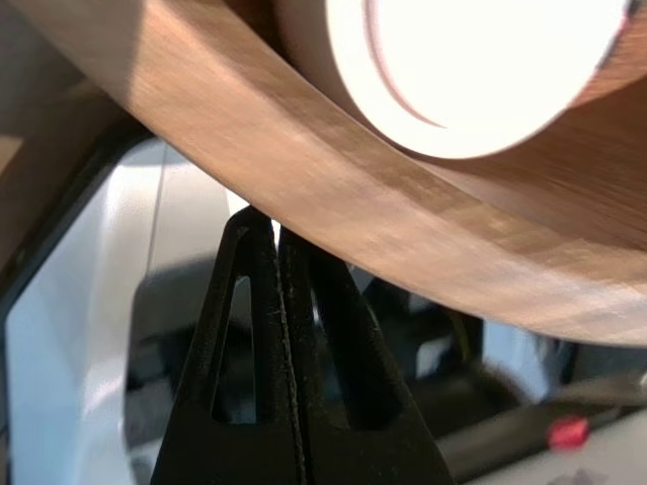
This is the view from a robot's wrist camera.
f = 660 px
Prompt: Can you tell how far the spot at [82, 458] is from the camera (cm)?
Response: 46.7 centimeters

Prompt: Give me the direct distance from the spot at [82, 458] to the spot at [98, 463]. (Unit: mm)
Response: 13 millimeters

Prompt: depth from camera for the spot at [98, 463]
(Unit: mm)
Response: 474 millimeters

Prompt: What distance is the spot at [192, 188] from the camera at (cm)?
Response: 43.3 centimeters

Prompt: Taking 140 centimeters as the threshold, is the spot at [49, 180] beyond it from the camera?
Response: no

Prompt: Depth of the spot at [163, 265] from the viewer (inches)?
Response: 17.6 inches

